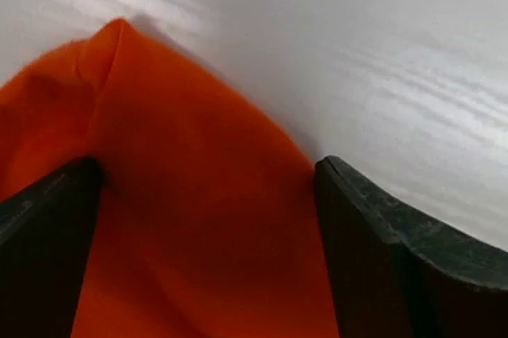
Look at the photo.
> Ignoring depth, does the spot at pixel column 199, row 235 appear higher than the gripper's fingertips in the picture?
nope
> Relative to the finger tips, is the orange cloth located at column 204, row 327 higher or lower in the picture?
lower
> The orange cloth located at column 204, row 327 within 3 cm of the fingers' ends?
nope
